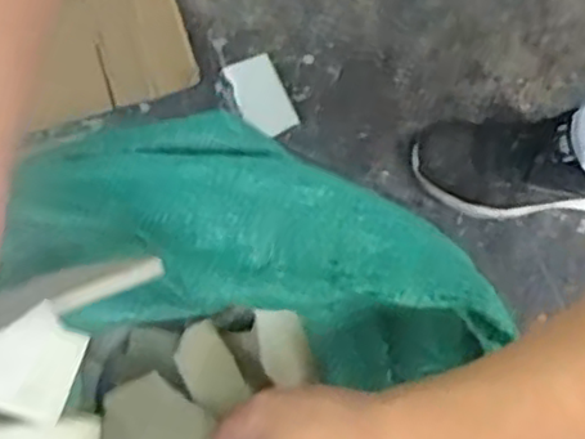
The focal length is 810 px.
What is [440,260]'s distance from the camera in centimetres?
42.1

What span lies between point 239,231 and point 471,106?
62.7 centimetres

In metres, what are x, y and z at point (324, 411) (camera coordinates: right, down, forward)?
(0.016, 0.089, 0.383)

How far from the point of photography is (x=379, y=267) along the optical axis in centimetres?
43.2

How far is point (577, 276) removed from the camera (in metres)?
0.975

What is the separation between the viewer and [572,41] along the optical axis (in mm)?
1066

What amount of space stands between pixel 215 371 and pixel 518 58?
706 millimetres

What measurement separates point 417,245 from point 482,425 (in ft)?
0.429

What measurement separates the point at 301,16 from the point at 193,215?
660mm

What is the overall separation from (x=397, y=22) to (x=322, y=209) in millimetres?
693

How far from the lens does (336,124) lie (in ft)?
3.371

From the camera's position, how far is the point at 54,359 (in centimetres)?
40.5

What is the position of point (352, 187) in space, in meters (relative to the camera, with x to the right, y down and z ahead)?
(0.034, -0.018, 0.444)

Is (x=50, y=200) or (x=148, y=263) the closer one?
(x=148, y=263)

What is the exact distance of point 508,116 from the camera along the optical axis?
1.020 m

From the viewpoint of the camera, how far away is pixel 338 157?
3.310 feet

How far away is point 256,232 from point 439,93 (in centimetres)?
62.6

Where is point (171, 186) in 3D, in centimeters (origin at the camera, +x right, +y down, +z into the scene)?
(-6.9, -2.0, 48.1)

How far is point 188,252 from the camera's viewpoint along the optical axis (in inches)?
19.32

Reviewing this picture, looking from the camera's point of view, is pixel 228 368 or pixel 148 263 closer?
pixel 148 263
